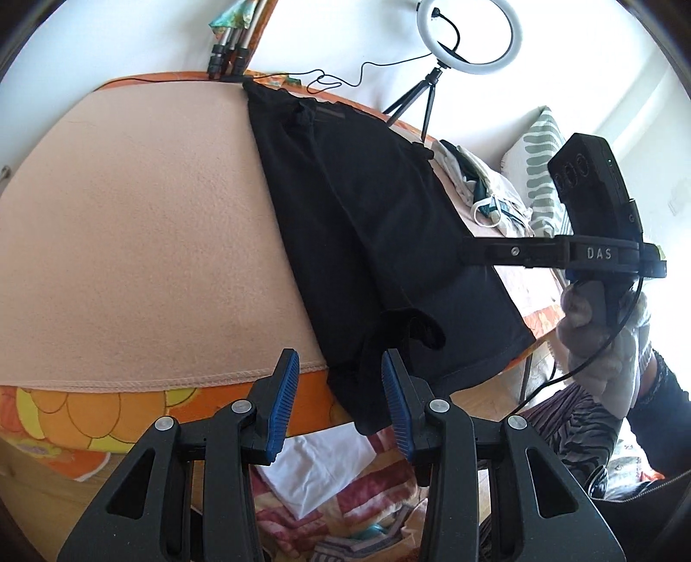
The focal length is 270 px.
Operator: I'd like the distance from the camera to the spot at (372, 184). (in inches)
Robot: ~12.3 in.
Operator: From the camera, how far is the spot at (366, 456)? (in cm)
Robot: ~47.5 cm.
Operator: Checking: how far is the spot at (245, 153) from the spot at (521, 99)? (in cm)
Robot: ~94.2 cm.
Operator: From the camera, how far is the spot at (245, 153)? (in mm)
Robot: ~255 mm.
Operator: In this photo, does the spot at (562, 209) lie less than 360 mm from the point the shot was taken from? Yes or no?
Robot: No.
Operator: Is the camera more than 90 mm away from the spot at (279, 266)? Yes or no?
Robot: Yes.
